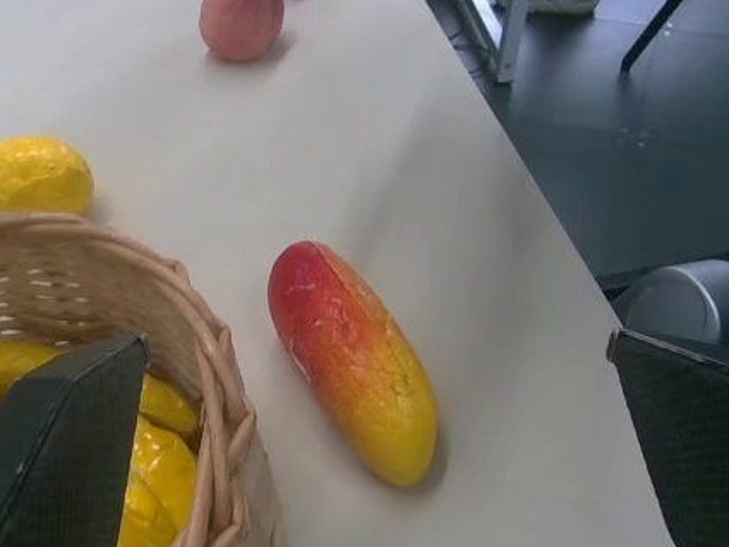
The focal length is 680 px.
Input: For this image, determine the depth of pixel column 508, row 367. A rough figure will do.
Output: 33 centimetres.
Input: round pinkish-red peach visible?
Output: Yes.
Input: How far is pixel column 683, row 463 from me, looking through this camera? A rough figure will do.
Output: 9 centimetres.
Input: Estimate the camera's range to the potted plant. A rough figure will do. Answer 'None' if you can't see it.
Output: None
